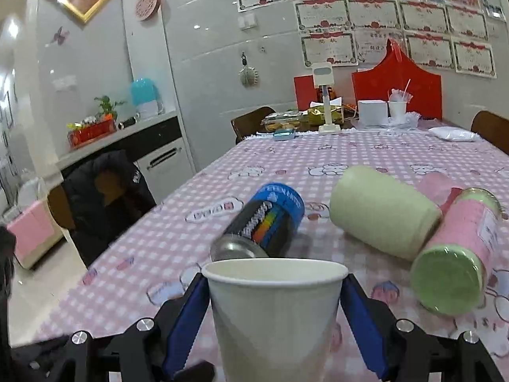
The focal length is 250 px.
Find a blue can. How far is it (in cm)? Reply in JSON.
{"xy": [265, 227], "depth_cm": 21.9}
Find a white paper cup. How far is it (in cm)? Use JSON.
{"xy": [273, 308], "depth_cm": 8.9}
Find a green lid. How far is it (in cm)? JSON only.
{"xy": [447, 276], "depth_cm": 14.6}
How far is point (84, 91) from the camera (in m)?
0.998
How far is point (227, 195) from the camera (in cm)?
43.6
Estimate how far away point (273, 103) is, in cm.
125.7
